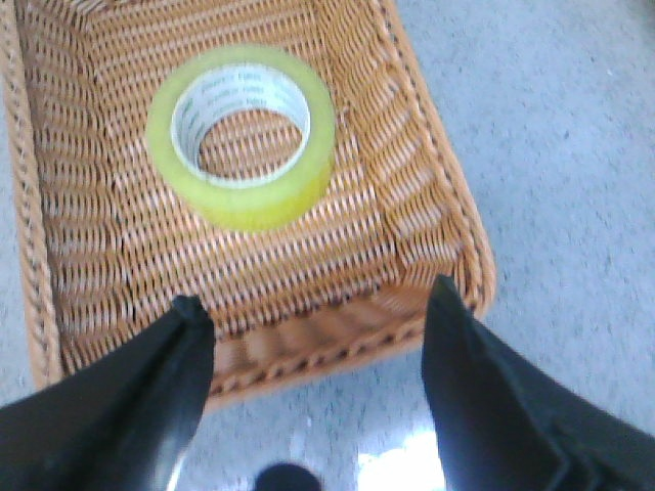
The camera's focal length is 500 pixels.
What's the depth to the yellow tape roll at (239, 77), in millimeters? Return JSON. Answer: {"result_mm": 319}
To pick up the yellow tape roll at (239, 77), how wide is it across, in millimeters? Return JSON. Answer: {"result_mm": 111}
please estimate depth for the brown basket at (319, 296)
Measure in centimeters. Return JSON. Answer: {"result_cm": 31.5}
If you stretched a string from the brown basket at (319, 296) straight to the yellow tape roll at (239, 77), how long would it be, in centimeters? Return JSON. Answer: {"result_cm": 14.7}
